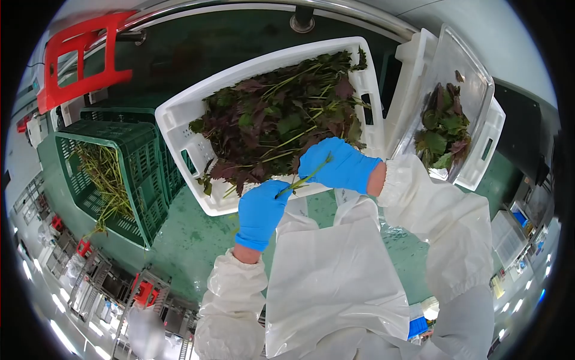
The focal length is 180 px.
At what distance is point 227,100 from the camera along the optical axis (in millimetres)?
587

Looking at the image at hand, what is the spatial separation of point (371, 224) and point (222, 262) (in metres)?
0.462

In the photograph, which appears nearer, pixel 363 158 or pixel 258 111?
pixel 363 158

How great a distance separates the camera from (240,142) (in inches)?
22.76

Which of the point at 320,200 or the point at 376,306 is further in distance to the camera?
the point at 320,200

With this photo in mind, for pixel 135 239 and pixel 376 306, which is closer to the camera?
pixel 376 306

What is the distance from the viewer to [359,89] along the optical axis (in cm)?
40.3

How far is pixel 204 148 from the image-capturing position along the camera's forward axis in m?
0.575

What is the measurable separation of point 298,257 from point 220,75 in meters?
0.534

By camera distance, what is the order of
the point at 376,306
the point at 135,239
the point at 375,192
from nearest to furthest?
1. the point at 375,192
2. the point at 376,306
3. the point at 135,239

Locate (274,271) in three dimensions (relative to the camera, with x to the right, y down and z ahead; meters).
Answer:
(-0.036, 0.287, 0.506)

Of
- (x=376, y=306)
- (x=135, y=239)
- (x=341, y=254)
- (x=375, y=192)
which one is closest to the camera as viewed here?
(x=375, y=192)

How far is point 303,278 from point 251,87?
1.834 ft

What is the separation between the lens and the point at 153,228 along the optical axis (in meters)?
0.517

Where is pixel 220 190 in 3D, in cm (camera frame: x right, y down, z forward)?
(-23.0, 5.1, 62.0)

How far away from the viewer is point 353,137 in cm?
37.9

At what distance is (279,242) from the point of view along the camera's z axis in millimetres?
613

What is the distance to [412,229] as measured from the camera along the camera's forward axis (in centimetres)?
22.2

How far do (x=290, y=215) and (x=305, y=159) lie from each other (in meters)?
0.395

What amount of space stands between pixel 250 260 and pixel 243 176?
0.371m

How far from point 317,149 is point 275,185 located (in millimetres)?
95

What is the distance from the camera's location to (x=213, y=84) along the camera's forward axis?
41.8cm

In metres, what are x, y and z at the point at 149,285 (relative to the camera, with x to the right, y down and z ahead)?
(-1.967, 1.569, 1.752)
